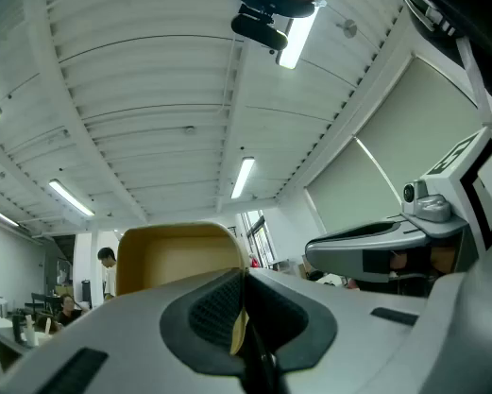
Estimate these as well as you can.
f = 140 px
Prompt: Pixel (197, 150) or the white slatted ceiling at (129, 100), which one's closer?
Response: the white slatted ceiling at (129, 100)

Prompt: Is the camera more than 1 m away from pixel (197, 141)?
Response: yep

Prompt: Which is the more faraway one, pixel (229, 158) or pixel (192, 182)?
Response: pixel (192, 182)

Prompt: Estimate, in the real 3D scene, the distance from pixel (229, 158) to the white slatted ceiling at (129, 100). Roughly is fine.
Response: 1.7 m

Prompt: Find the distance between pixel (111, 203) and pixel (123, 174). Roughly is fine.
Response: 1.2 m

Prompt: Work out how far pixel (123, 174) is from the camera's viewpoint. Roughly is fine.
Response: 2.0 m

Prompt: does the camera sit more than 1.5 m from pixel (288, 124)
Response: yep

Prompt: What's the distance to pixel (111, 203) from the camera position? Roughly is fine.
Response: 2.5 m

